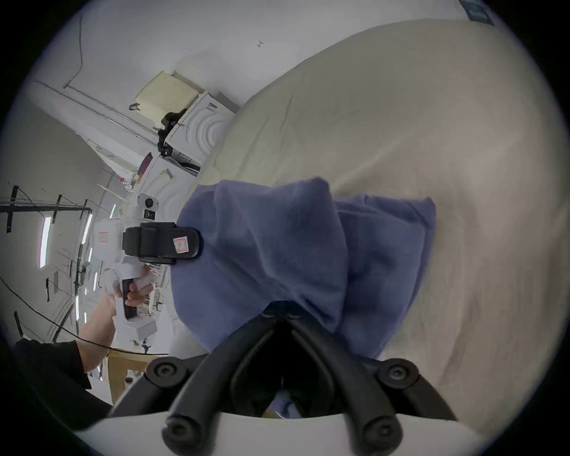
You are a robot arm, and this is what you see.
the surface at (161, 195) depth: 89.2 cm
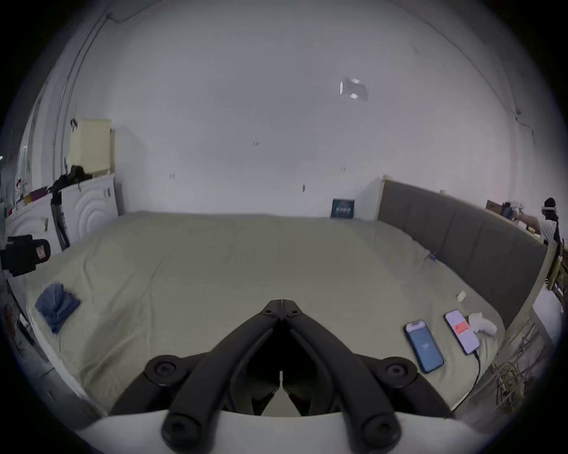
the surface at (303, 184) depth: 113.4 cm
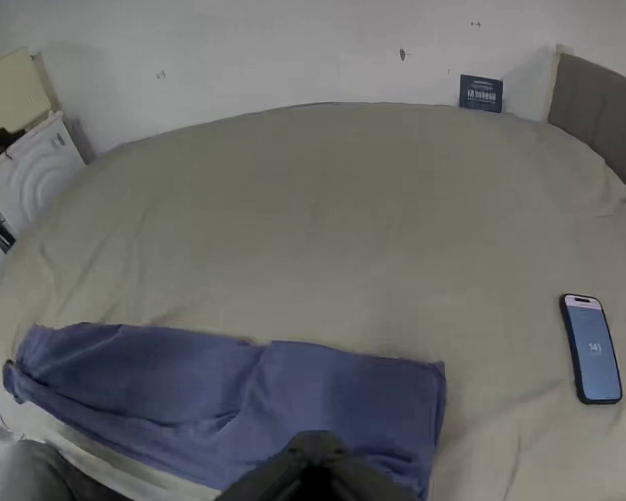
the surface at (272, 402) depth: 22.7 cm
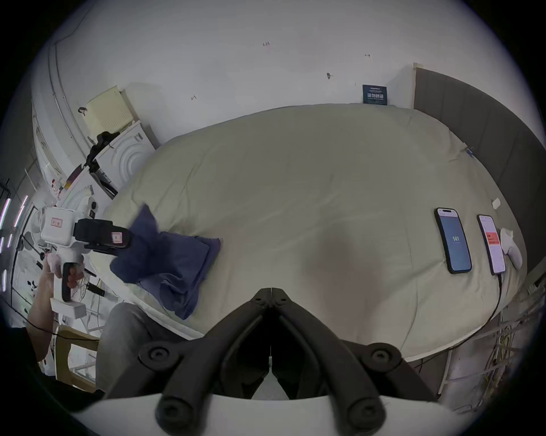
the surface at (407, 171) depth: 31.8 cm
